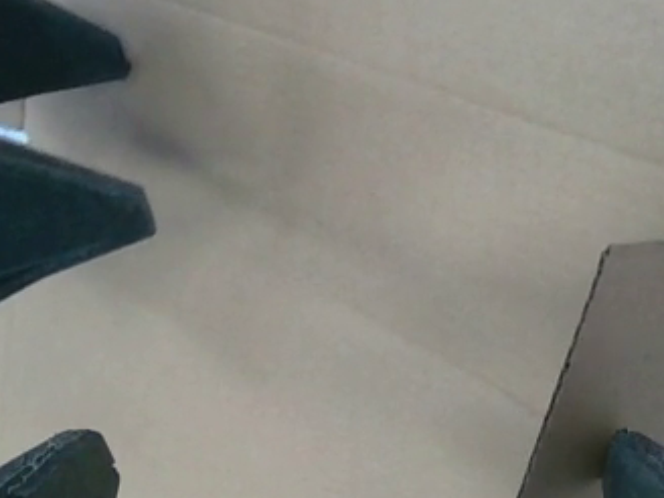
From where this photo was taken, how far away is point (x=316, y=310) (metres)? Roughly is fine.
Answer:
I'd estimate 0.24 m.
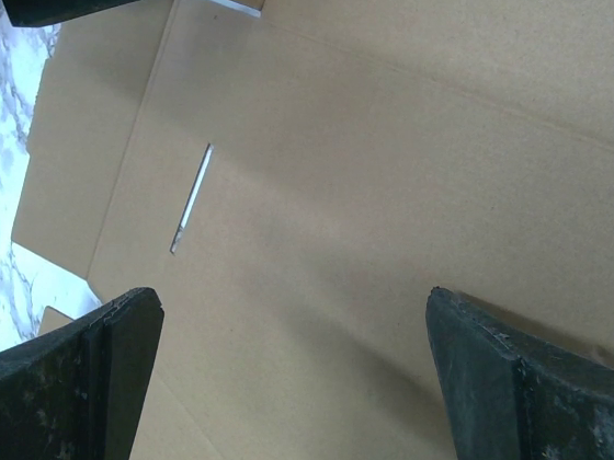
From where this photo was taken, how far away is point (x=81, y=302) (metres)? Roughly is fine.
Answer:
I'd estimate 0.30 m.
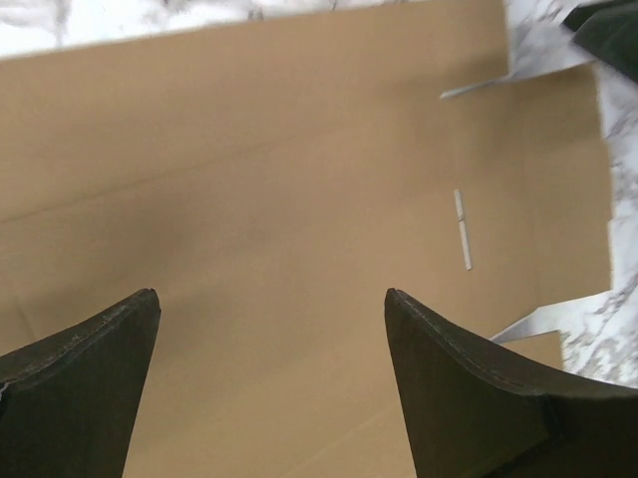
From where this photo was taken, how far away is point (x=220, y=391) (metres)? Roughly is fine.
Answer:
I'd estimate 0.22 m.
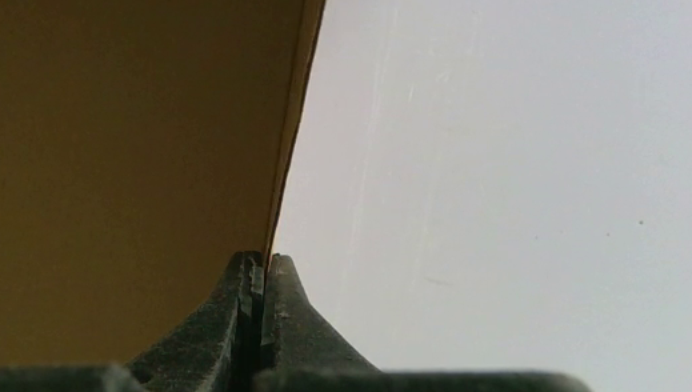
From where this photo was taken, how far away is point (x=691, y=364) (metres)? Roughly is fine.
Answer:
I'd estimate 0.56 m.
